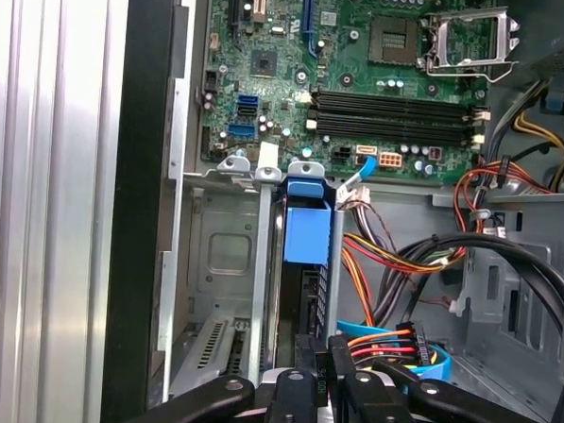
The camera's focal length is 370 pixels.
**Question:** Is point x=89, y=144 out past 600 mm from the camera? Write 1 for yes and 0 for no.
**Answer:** 0

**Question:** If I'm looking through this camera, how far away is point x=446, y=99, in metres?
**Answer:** about 0.331 m

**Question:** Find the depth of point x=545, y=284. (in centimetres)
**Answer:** about 22.8 cm

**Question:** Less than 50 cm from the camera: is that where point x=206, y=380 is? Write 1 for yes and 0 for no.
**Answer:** 1

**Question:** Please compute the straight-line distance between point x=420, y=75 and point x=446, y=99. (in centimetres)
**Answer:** about 3.2 cm

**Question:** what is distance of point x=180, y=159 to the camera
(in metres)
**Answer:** about 0.169 m

